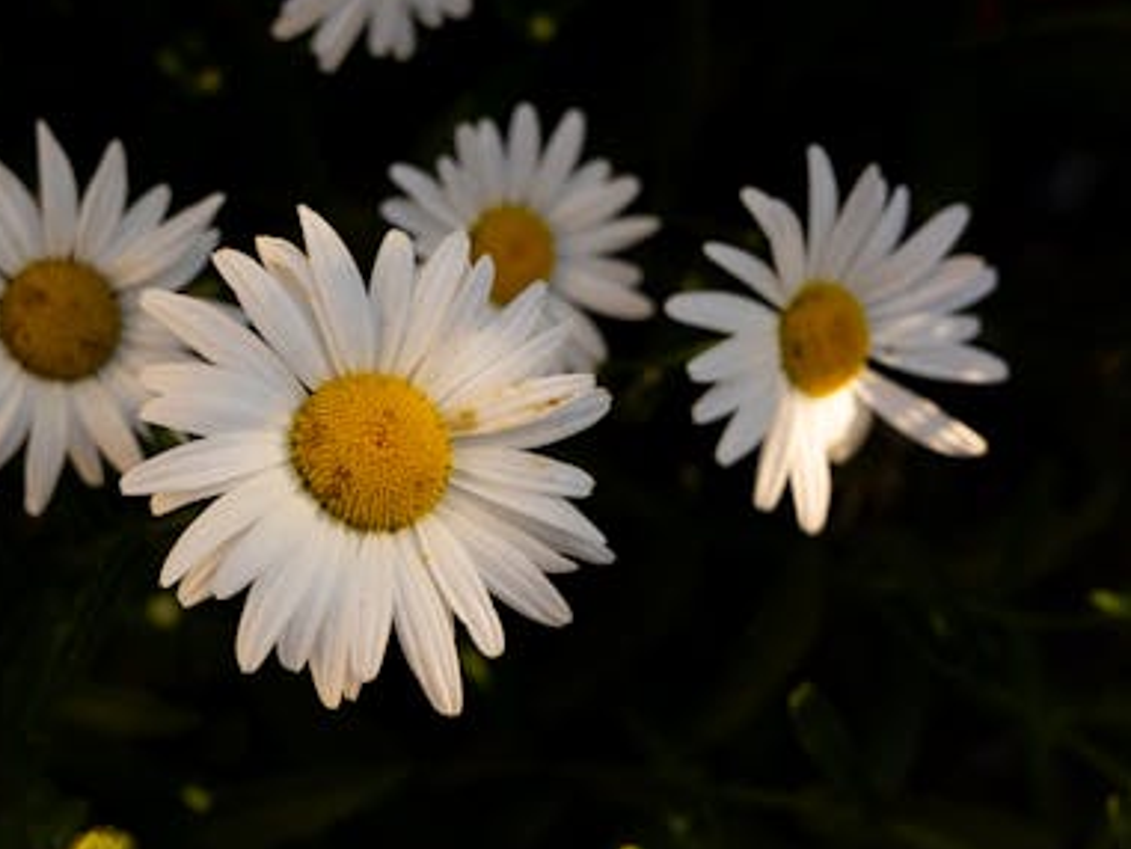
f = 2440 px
Question: Guess the length of the white petal near (425, 630). Give it in centimetres. Format: JSON
Answer: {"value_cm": 2.3}

Question: What gripper opening do I need for the yellow disc floret near (372, 452)? Give it in centimetres. Format: JSON
Answer: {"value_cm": 2.0}

Question: will need to grip the white petal near (425, 630), how wide is it
Give it in centimetres. Format: JSON
Answer: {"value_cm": 0.6}

Question: Estimate the camera's range to the white petal near (425, 630). Give it in centimetres. Format: JSON
Answer: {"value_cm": 29.8}

